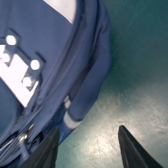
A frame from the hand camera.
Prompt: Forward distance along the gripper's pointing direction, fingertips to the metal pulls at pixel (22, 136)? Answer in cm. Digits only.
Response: 3.8

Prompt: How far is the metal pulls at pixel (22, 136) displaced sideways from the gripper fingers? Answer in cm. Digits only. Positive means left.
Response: +10.7

